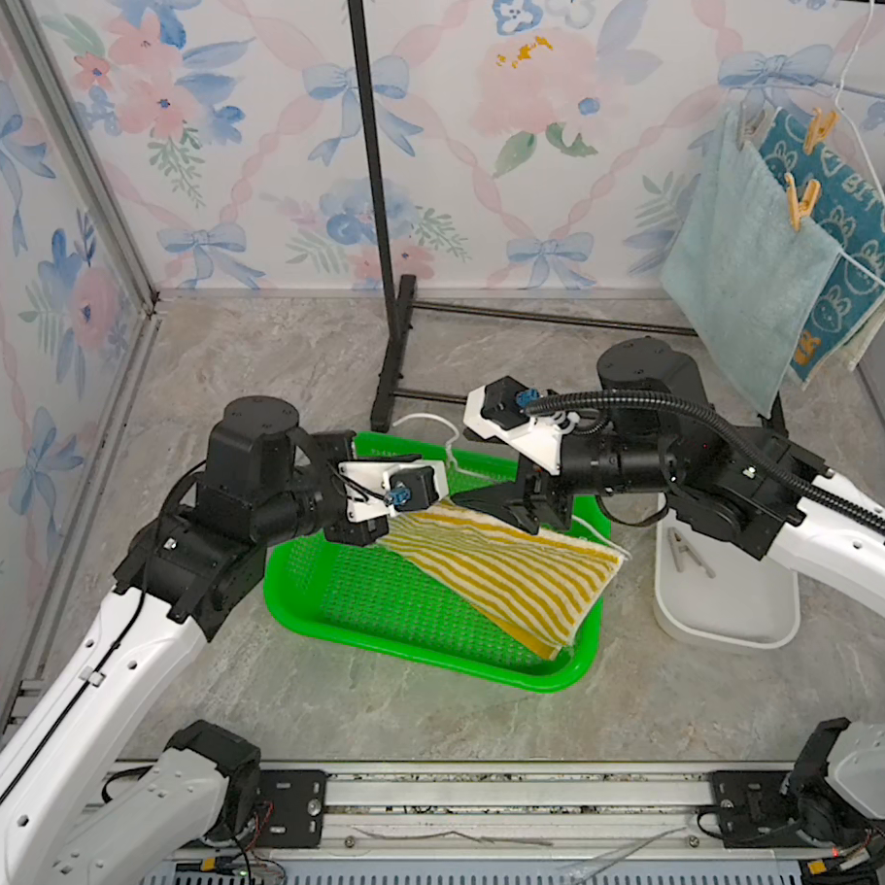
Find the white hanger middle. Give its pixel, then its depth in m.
(876, 172), 0.702 m
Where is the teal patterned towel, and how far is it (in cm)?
(821, 174), 85.3 cm
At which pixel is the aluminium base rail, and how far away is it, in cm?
(333, 841), 74.9 cm
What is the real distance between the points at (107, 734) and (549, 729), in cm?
52.3
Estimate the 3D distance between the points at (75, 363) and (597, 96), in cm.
84.4
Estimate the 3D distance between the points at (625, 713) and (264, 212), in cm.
86.7
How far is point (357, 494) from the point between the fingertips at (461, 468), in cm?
10.0
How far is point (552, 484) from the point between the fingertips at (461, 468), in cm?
10.6
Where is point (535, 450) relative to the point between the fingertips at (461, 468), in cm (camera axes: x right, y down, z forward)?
5.7, -2.7, -9.3
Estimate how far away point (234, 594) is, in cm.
52.0
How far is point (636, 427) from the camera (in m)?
0.540
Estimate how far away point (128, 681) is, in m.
0.456
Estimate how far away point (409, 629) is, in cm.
87.9
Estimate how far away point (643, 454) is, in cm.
56.6
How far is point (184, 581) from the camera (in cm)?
50.2
